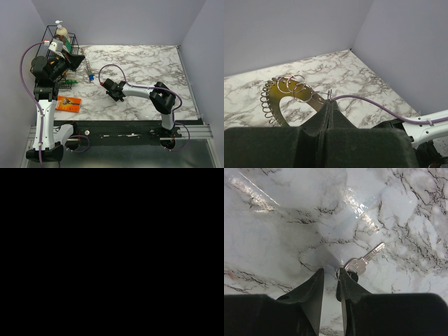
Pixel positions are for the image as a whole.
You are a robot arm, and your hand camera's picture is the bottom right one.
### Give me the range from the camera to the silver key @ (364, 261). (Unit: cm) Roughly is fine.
From the lens, the silver key @ (364, 261) is about 16 cm away.

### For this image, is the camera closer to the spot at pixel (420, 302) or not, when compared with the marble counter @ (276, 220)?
Yep

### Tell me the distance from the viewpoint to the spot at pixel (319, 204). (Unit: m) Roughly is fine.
The spot at pixel (319, 204) appears at a camera distance of 0.12 m.

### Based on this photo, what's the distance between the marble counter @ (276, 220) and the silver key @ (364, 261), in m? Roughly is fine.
distance from the marble counter @ (276, 220) to the silver key @ (364, 261) is roughly 0.10 m

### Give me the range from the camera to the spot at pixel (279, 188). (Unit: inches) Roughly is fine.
The range from the camera to the spot at pixel (279, 188) is 4 in.

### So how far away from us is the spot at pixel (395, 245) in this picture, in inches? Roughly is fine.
The spot at pixel (395, 245) lies at roughly 6 in from the camera.

